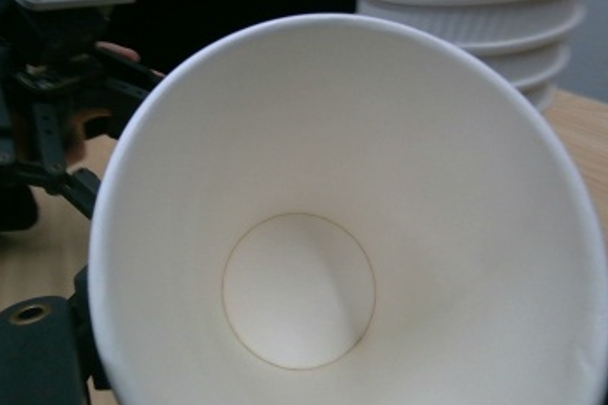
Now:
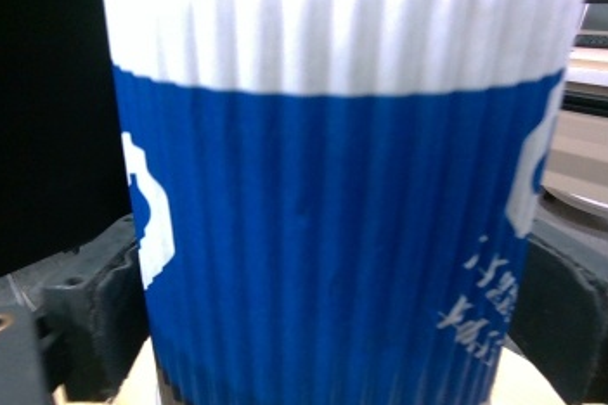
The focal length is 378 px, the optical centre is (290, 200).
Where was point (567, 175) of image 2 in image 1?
out of view
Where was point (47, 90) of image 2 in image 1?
out of view
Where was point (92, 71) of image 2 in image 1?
out of view
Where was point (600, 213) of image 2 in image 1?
out of view
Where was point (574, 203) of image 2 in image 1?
out of view
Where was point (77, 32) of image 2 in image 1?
out of view
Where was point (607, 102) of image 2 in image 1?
out of view
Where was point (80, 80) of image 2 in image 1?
out of view
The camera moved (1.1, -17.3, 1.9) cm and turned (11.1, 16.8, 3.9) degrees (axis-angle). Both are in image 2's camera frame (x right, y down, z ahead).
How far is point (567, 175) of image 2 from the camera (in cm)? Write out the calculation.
Match in image 1: out of view, so can't triangulate
Depth ≈ 127.6 cm
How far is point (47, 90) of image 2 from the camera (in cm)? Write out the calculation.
Match in image 1: out of view, so can't triangulate
Depth ≈ 108.9 cm
